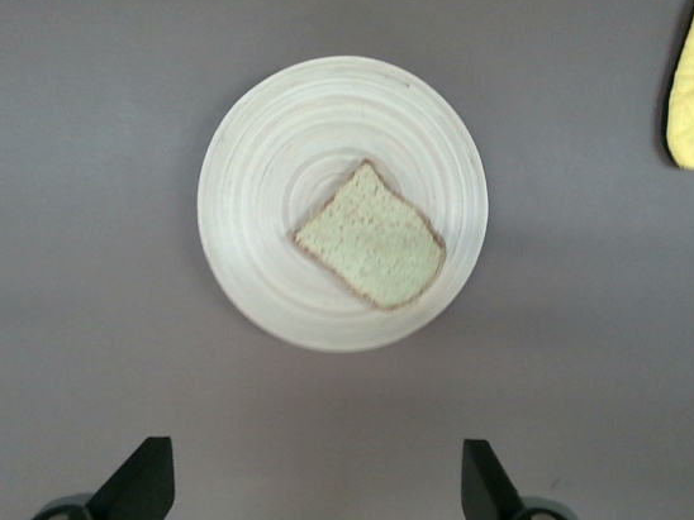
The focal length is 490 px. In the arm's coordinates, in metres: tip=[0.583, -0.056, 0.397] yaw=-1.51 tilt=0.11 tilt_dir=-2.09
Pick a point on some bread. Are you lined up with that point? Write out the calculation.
Bread: at (367, 235)
Where the gripper would land: (306, 288)
Error right in the image ≈ 0.067 m
Error up in the image ≈ 0.056 m
Image right, in the arm's axes = (cos(yaw), sin(yaw)) = (cos(-1.51), sin(-1.51)) = (0.061, -0.998)
Image up, in the arm's axes = (-sin(yaw), cos(yaw)) = (0.998, 0.061)
Move = error right × image right + error up × image up = 0.067 × (0.061, -0.998) + 0.056 × (0.998, 0.061) = (0.060, -0.063) m
Target = tip + move = (0.583, -0.056) + (0.060, -0.063) = (0.643, -0.119) m
Length of the move = √(0.060² + (-0.063)²) = 0.087 m
Lined up (within 0.02 m)? 0.087 ≥ 0.02, so no
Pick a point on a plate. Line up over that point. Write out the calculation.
Plate: at (323, 115)
Where the gripper would land: (306, 288)
Error right in the image ≈ 0.022 m
Error up in the image ≈ 0.181 m
Image right, in the arm's axes = (cos(yaw), sin(yaw)) = (cos(-1.51), sin(-1.51)) = (0.061, -0.998)
Image up, in the arm's axes = (-sin(yaw), cos(yaw)) = (0.998, 0.061)
Move = error right × image right + error up × image up = 0.022 × (0.061, -0.998) + 0.181 × (0.998, 0.061) = (0.182, -0.011) m
Target = tip + move = (0.583, -0.056) + (0.182, -0.011) = (0.765, -0.067) m
Length of the move = √(0.182² + (-0.011)²) = 0.182 m
Lined up before moving (within 0.02 m)? 0.182 ≥ 0.02, so no
